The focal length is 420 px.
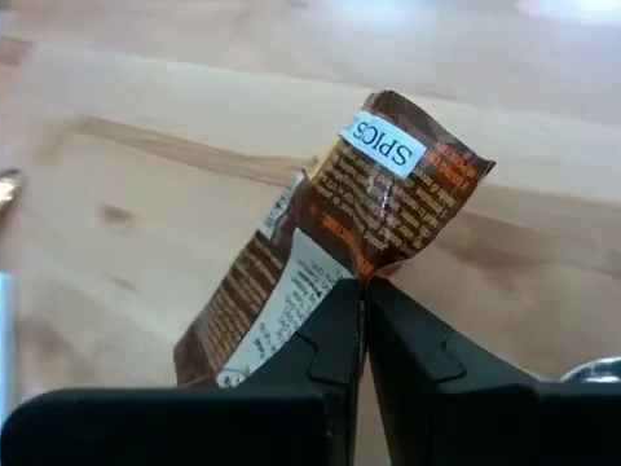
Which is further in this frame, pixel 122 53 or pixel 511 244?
pixel 122 53

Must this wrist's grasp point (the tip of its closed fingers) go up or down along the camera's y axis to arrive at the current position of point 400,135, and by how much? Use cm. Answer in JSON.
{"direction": "up", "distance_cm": 4.3}

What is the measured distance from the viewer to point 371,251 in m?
0.106

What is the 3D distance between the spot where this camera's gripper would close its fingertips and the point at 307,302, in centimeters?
2.0

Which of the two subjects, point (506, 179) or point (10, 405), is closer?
point (506, 179)

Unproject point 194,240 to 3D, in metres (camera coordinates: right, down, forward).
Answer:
(-0.052, 0.003, 0.192)

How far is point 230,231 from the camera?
187mm

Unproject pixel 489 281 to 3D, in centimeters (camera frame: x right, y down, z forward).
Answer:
(6.0, 1.6, 13.8)

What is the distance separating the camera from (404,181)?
104mm

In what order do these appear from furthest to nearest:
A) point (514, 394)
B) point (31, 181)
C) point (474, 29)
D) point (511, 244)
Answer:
point (31, 181) → point (474, 29) → point (511, 244) → point (514, 394)

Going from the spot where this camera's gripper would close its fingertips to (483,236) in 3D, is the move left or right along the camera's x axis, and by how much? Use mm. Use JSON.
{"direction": "right", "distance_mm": 44}

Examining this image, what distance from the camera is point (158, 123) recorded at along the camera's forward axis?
23.1cm

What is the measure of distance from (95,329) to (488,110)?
194mm

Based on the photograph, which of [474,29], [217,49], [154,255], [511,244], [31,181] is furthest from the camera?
[31,181]

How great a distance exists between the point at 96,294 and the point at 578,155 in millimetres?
212

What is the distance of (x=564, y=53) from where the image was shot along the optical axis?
0.156 metres

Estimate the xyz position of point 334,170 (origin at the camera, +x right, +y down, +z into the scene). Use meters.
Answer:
(0.007, -0.017, 0.115)

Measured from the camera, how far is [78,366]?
0.193 metres

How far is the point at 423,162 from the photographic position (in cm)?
10.3

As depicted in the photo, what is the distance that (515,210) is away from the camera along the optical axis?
0.143 meters

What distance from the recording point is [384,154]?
0.107 metres

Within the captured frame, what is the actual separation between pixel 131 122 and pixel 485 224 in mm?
196

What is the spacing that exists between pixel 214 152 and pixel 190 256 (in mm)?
53

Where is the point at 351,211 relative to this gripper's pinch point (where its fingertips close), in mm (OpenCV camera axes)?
(-5, -24, 2)

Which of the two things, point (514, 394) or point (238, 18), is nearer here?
point (514, 394)

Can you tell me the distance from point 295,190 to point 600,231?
9.8 centimetres

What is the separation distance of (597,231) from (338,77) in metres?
0.124
